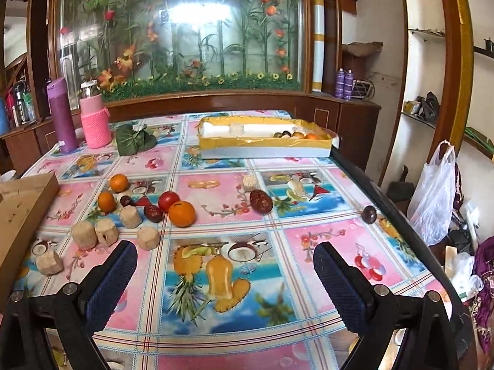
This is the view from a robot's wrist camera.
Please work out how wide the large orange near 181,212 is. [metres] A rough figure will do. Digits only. 0.03
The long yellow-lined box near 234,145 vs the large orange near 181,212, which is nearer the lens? large orange
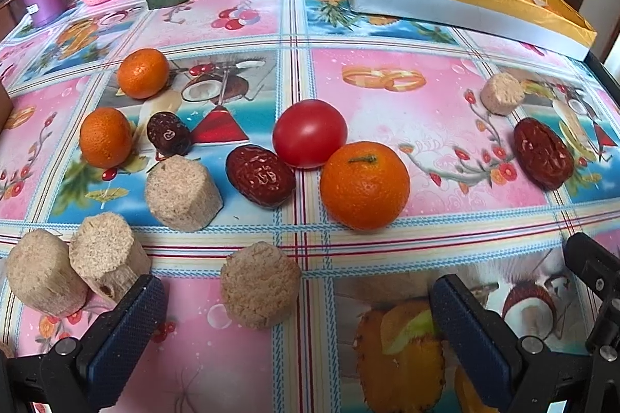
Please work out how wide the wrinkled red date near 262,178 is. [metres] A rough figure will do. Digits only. 0.02
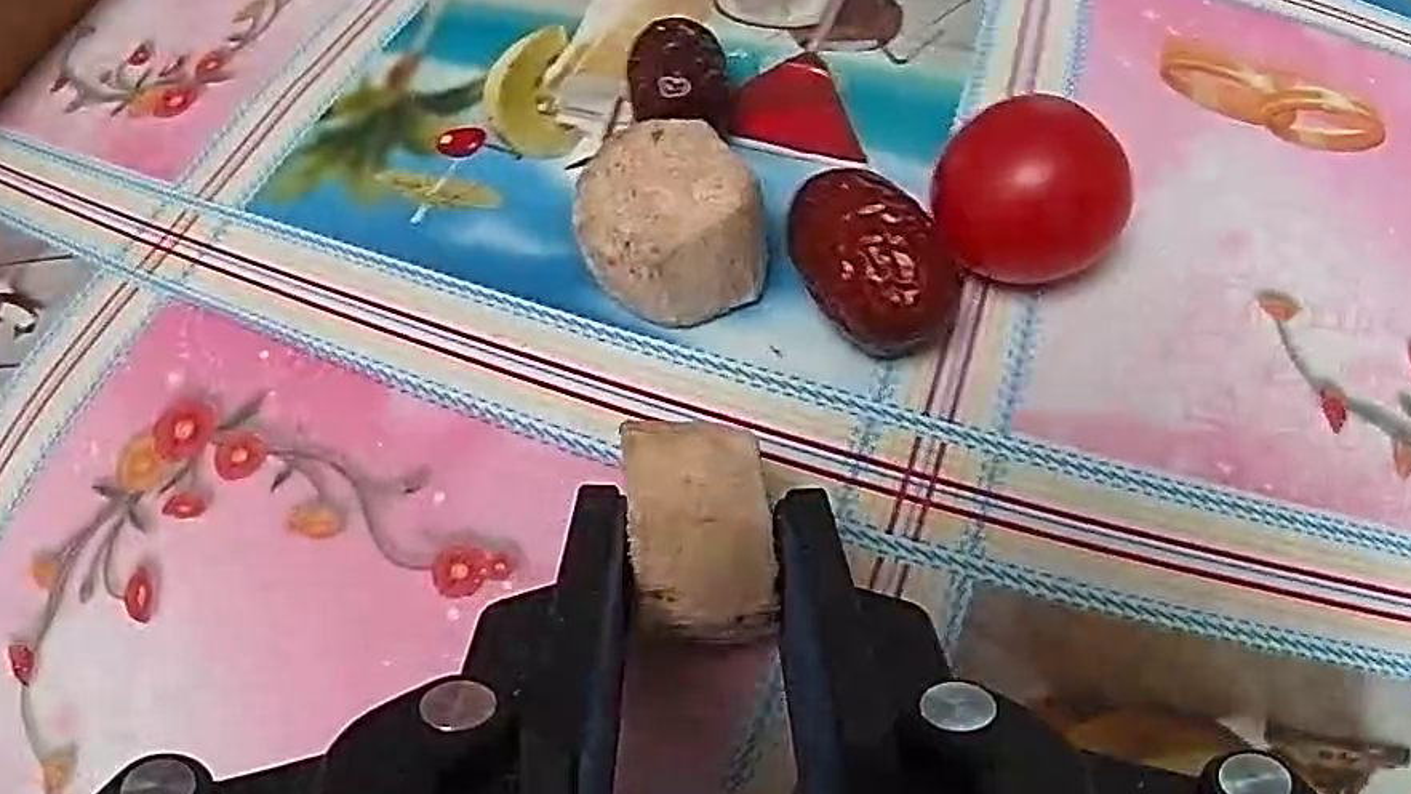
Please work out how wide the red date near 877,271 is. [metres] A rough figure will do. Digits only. 0.02
